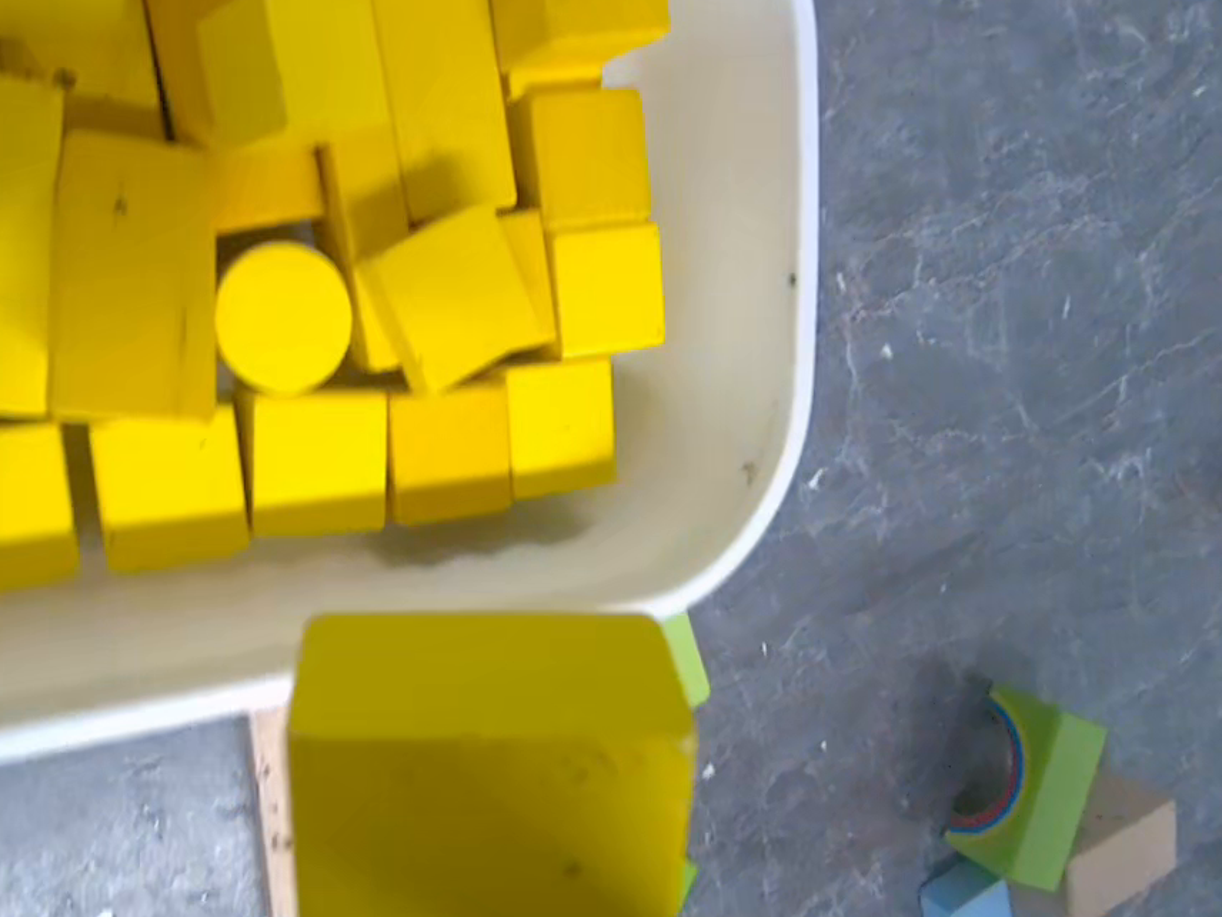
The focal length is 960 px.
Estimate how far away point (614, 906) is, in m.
0.075
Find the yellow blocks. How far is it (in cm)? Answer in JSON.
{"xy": [130, 204], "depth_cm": 18.8}
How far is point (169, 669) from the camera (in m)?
0.183
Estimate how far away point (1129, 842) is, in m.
0.351
